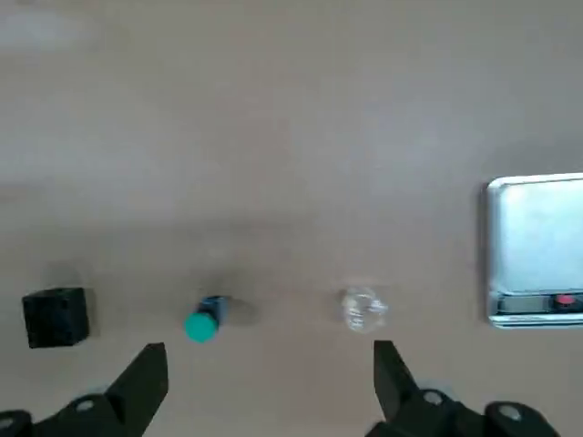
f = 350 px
Question: Which is horizontally closer to the image's right edge, the measuring cup or the green button located at (202,322)?
Answer: the measuring cup

Question: Facing the same way as the lens, would the green button located at (202,322) be off to your right or left?
Answer: left

